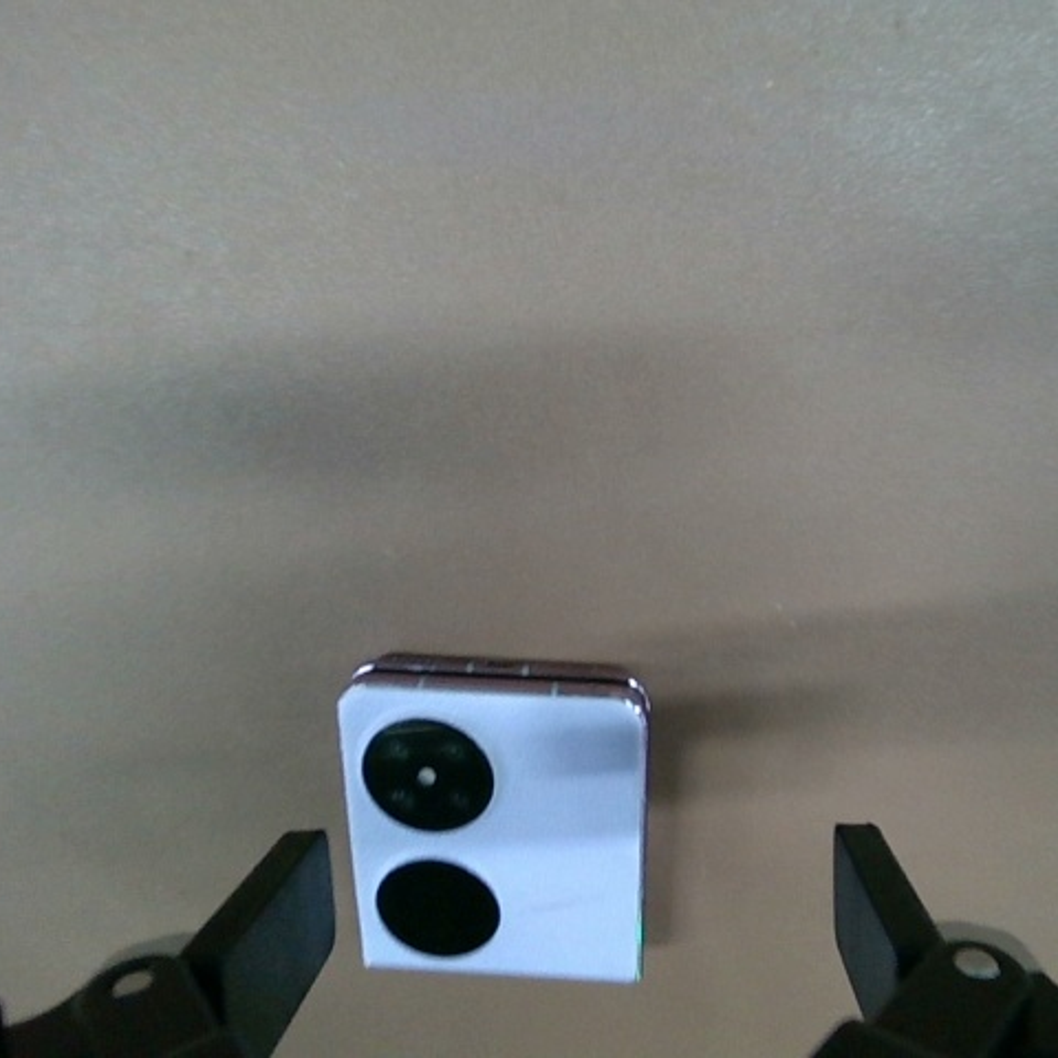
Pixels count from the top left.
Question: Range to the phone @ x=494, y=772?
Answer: approximately 7.8 in

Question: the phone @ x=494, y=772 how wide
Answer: approximately 2.8 in

